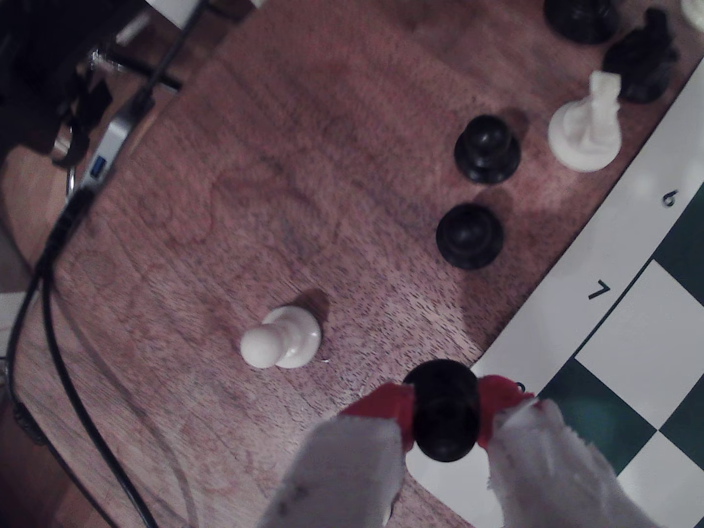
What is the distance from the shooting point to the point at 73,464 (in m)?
0.198

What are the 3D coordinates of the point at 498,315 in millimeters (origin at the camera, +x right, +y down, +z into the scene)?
(40, 14, 164)

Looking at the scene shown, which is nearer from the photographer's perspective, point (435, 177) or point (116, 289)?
point (435, 177)

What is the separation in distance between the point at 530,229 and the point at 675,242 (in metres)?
0.044

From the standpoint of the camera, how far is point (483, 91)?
167 mm

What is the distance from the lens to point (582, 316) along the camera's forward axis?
158 mm

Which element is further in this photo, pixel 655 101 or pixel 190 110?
pixel 190 110

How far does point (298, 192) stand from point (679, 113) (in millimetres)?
118

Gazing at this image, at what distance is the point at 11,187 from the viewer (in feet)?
3.057

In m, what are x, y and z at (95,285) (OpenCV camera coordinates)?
(-0.092, 0.007, 0.194)

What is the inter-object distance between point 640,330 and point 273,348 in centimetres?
10.1

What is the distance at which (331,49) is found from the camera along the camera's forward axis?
17.7 cm

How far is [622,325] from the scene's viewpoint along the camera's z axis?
0.511 ft

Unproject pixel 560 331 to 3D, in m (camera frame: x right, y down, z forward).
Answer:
(0.057, 0.019, 0.159)

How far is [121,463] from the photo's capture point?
191mm

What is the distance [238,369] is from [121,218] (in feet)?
0.221

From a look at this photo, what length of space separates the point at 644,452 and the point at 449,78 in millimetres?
126

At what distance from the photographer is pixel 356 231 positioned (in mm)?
173

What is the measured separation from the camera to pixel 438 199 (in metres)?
0.169

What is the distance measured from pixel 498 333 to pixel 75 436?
16.1 centimetres
